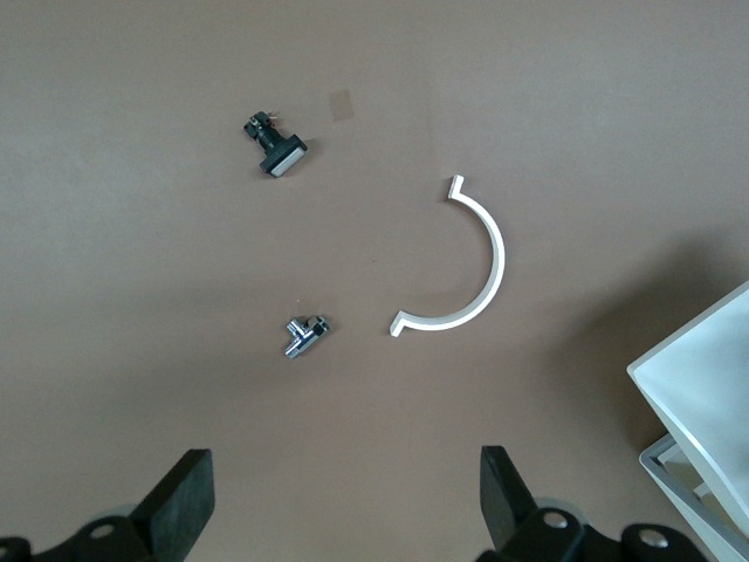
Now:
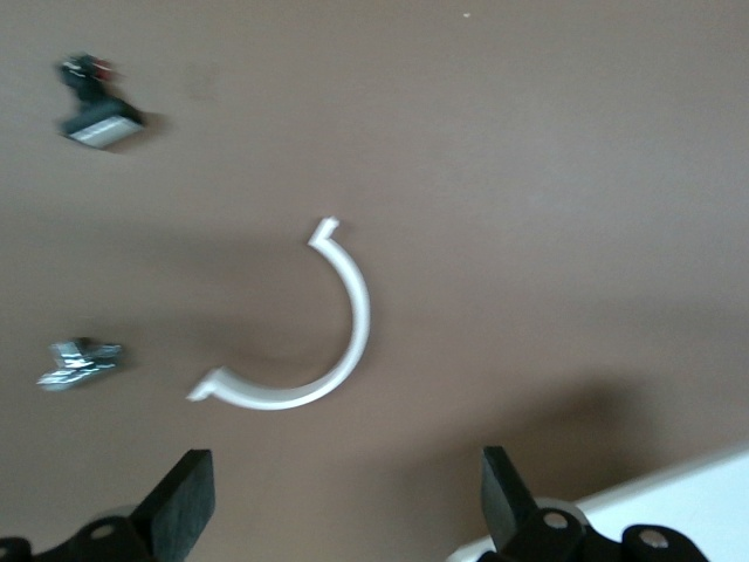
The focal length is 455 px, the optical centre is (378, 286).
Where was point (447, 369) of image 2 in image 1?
[568, 264]
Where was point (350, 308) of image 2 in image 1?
[488, 237]
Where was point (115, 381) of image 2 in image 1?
[330, 341]
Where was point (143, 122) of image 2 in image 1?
[306, 147]
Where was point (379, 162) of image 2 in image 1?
[480, 124]
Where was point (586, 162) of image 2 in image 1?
[633, 76]
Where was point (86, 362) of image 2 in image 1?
[308, 332]
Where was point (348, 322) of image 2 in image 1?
[488, 248]
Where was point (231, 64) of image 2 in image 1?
[357, 88]
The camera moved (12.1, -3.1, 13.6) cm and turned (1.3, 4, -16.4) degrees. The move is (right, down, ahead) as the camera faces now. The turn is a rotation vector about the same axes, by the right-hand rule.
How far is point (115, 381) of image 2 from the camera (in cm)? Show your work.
In image 1: (330, 341)
Lens distortion: small
Without the rotation = (330, 341) rotated by (-1.3, -4, 16.4) degrees = (283, 331)
Shift in x = 283 − 115 = 168 px
Pixels from centre = 283 − 378 = -95 px
Depth = (focal length × move right − pixels from centre × move ahead) ÷ shift = (455 × 12.1 − (-95) × 13.6) ÷ 168 = (5505.5 − (-1292)) ÷ 168 = 6797.5 ÷ 168 = 40.5 cm
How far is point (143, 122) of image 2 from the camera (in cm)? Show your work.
In image 1: (306, 147)
Lens distortion: small
Without the rotation = (306, 147) rotated by (-1.3, -4, 16.4) degrees = (315, 138)
Shift in x = 315 − 143 = 172 px
Pixels from centre = 315 − 378 = -63 px
Depth = (focal length × move right − pixels from centre × move ahead) ÷ shift = (455 × 12.1 − (-63) × 13.6) ÷ 172 = (5505.5 − (-856.8)) ÷ 172 = 6362.3 ÷ 172 = 37.0 cm
